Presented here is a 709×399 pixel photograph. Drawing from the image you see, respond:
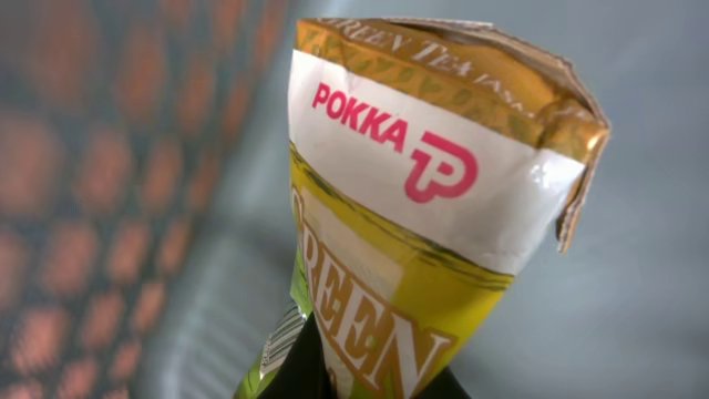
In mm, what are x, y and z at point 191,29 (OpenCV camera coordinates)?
(-58, -60, 125)

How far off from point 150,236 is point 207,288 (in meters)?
0.047

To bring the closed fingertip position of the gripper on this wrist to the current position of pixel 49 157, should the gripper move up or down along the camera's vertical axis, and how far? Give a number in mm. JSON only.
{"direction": "up", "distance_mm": 47}

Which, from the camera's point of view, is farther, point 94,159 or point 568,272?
point 568,272

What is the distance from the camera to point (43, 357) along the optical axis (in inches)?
5.73

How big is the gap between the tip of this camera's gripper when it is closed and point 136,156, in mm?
102

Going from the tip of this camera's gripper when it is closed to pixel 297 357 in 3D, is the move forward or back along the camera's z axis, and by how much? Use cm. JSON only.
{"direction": "back", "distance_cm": 2.7}

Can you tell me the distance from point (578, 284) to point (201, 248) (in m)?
0.176

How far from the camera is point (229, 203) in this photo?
0.183 meters

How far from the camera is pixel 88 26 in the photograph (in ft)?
0.328

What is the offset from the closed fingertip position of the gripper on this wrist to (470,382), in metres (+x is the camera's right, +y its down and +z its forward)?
(0.053, 0.048, 0.066)

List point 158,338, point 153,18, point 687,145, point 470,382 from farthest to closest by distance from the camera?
1. point 158,338
2. point 470,382
3. point 687,145
4. point 153,18

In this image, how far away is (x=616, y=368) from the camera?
143 mm

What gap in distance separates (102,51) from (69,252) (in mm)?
74

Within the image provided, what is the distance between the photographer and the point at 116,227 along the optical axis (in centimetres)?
14.2

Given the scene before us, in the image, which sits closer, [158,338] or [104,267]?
[104,267]

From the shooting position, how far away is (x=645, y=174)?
5.41 inches

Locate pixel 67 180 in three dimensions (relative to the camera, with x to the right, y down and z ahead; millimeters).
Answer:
(-94, -7, 116)

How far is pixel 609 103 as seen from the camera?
0.140m

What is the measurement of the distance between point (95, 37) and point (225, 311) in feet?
0.458

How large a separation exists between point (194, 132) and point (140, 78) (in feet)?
0.109

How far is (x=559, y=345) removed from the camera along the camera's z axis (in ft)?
0.490

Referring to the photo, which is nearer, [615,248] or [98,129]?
[98,129]

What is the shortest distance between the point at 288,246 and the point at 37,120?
10.8 cm

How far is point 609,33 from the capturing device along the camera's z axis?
139 millimetres

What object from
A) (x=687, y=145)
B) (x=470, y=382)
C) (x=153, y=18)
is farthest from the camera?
(x=470, y=382)

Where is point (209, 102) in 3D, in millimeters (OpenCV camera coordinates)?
(-60, -41, 149)
